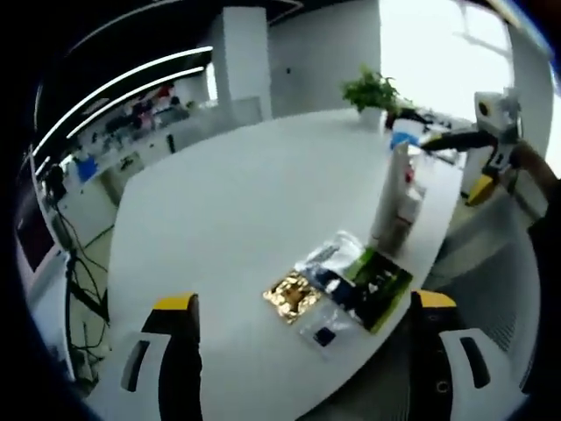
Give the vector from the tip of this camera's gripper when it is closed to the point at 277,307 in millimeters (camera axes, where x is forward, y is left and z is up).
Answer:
(110, 26, -75)

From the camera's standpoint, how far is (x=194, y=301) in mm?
91

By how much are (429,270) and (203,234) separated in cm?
44.0

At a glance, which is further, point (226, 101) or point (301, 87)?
point (301, 87)

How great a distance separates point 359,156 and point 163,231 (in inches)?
25.10

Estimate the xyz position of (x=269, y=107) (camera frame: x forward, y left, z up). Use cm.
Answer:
(256.6, 44.7, 171.7)

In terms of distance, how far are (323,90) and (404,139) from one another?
230.8 cm

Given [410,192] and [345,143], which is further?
[345,143]

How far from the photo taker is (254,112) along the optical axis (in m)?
1.694

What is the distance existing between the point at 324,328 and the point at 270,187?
35.6 centimetres

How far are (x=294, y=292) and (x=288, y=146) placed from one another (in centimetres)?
59.6

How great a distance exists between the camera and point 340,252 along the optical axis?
30.0cm

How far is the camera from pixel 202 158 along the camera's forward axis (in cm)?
70.0

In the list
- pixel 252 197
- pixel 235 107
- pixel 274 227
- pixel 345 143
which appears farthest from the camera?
pixel 235 107

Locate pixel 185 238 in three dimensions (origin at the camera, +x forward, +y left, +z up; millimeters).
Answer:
(342, 239, -47)

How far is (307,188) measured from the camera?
1.495 ft

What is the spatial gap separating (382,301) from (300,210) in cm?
24.3

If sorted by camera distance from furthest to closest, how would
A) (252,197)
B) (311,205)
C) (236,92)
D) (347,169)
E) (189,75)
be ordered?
(189,75)
(236,92)
(347,169)
(252,197)
(311,205)

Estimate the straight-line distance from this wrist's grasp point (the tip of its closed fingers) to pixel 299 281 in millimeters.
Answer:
149

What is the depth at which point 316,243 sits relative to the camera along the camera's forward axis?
0.321 metres

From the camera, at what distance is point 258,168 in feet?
1.829

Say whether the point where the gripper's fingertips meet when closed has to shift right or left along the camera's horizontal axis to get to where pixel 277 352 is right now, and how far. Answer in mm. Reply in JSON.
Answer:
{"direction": "left", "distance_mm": 23}

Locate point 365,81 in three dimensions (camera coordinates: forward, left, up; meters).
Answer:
(0.791, -0.382, 0.757)

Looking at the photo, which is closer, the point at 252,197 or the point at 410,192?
the point at 410,192

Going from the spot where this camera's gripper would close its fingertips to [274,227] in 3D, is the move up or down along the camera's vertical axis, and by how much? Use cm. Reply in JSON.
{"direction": "up", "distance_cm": 2.8}

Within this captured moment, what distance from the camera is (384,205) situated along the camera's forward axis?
0.765 ft

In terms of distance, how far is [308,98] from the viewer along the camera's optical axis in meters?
2.556
